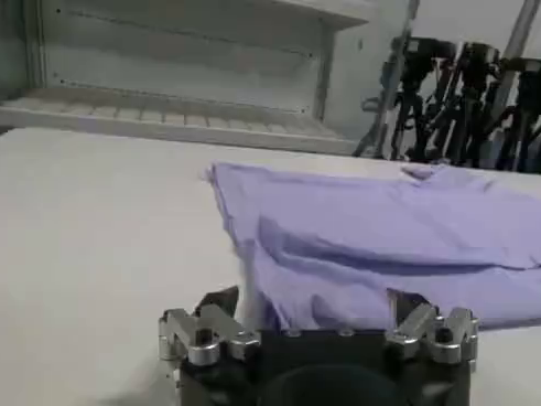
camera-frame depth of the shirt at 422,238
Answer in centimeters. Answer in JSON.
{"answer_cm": 38.4}
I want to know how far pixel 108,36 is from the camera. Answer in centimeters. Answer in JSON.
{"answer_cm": 113.8}
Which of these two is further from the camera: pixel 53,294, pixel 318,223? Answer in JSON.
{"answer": "pixel 318,223"}
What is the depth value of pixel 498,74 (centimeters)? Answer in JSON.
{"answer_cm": 146.1}
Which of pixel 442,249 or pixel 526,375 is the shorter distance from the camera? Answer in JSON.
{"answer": "pixel 526,375"}
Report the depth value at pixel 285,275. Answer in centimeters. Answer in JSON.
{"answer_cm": 28.2}
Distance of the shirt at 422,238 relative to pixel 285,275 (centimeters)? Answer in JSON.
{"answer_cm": 18.4}
